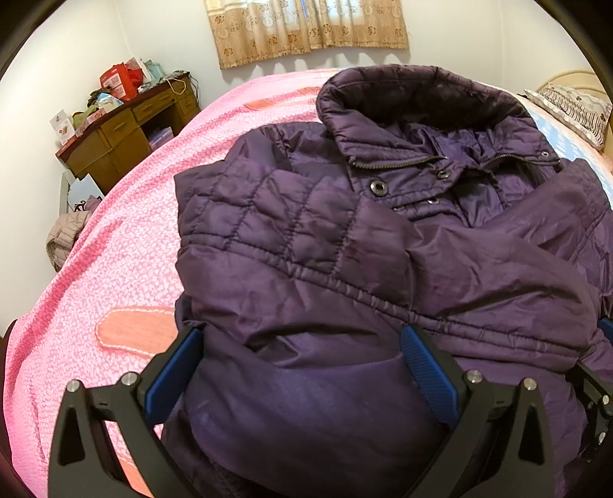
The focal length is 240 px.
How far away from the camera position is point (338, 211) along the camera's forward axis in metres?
0.106

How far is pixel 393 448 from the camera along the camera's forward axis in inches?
2.42

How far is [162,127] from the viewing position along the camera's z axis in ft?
4.689

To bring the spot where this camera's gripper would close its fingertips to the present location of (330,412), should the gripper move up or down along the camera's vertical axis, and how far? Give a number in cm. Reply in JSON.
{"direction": "down", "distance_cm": 2.2}

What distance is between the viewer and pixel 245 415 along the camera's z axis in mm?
73

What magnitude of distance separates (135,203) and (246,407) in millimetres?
272

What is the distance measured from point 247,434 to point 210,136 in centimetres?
38.5

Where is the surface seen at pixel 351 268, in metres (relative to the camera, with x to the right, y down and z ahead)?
(0.023, 0.004, 0.100)

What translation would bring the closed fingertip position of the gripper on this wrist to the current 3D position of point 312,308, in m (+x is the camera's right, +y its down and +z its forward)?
(0.006, -0.015, -0.037)

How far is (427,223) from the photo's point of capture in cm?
13.4

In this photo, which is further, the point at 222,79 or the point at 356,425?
the point at 222,79

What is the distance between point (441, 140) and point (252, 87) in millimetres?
728

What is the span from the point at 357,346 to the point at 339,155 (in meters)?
0.141

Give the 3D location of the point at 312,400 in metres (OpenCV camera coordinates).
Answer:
(0.005, 0.052, 0.077)

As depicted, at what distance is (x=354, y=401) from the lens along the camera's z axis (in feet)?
0.249

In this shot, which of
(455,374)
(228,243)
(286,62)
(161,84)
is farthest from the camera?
(286,62)

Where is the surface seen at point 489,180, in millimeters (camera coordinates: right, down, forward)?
(154, -65, 136)

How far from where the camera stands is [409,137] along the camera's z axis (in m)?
0.190

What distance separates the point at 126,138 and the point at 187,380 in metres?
1.510

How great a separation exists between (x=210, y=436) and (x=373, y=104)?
0.868 feet

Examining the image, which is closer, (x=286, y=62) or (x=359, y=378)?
(x=359, y=378)

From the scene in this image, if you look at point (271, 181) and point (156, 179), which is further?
point (156, 179)

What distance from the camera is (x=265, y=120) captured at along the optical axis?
32.6cm

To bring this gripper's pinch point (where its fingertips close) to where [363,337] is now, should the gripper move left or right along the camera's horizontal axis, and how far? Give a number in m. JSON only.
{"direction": "right", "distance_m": 0.028}

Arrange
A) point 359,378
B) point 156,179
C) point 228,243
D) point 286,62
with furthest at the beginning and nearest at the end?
point 286,62 → point 156,179 → point 228,243 → point 359,378

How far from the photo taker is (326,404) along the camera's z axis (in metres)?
0.075

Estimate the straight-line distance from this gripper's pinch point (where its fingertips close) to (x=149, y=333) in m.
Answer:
0.104
